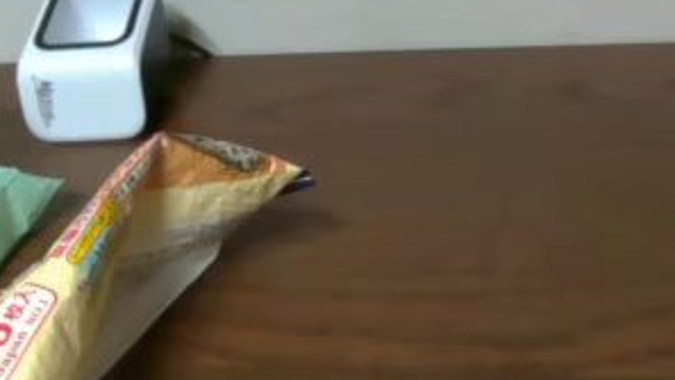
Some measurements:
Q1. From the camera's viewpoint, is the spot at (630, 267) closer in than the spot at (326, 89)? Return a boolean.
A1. True

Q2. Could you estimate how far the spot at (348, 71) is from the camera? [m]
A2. About 0.58m

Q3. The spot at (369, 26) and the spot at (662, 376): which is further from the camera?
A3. The spot at (369, 26)

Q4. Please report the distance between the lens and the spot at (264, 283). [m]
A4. About 0.38m

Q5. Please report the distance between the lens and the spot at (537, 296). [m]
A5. About 0.35m

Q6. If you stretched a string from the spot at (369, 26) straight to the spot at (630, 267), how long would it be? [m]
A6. About 0.32m

